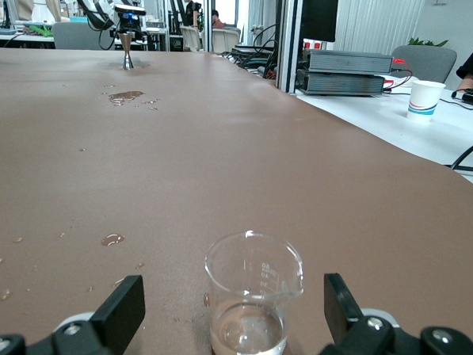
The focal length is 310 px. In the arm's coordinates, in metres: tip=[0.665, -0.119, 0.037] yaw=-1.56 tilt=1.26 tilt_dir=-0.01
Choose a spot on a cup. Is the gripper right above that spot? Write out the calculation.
Cup: pixel (253, 279)
Where the gripper would land: (232, 331)
Offset right in the picture ≈ 0.013 m
Offset up in the picture ≈ 0.046 m
Picture right, in the arm's axes = (cos(yaw), sin(yaw)) = (cos(-1.56), sin(-1.56)) = (0.011, -1.000)
Picture up, in the arm's axes = (-sin(yaw), cos(yaw)) = (1.000, 0.011)
Move = offset right × picture right + offset up × picture up = 0.013 × (0.011, -1.000) + 0.046 × (1.000, 0.011) = (0.046, -0.012) m
Target = tip + move = (0.665, -0.119) + (0.046, -0.012) = (0.711, -0.131) m
Distance to move = √(0.046² + (-0.012)²) = 0.048 m
Lined up (within 0.02 m)? 0.048 ≥ 0.02, so no
